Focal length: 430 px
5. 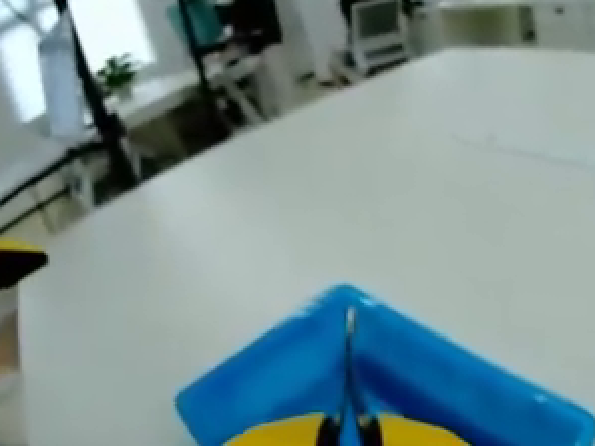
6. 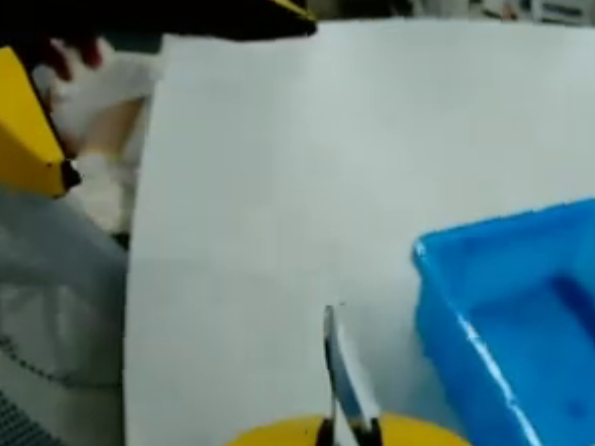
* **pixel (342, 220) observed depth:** 27.2 cm.
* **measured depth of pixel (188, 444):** 16.3 cm.
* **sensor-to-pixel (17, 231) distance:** 19.3 cm.
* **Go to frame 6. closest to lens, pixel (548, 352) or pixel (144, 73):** Pixel (548, 352).
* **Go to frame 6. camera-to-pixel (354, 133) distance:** 35.8 cm.
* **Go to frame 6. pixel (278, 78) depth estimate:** 46.8 cm.
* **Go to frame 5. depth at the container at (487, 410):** 17.4 cm.
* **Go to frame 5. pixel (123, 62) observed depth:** 276.1 cm.
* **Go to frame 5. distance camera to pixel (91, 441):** 25.7 cm.
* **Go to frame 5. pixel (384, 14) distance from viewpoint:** 268.4 cm.
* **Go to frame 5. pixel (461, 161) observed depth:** 46.4 cm.
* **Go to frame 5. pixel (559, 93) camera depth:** 58.0 cm.
